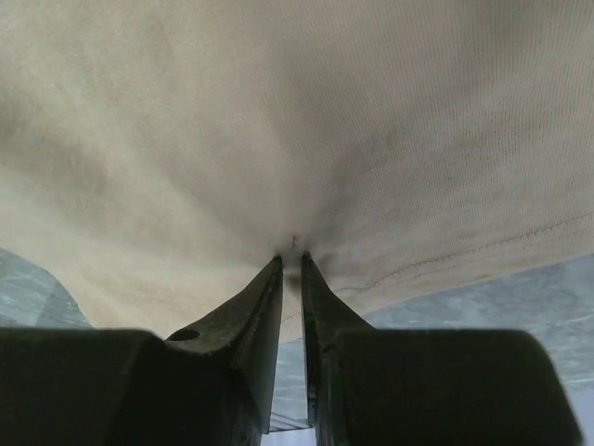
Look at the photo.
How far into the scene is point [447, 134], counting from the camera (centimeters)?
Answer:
9.6cm
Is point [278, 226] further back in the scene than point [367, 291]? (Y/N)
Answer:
N
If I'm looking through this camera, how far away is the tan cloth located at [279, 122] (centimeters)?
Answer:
9.4cm
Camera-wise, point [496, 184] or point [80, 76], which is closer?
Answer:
point [80, 76]
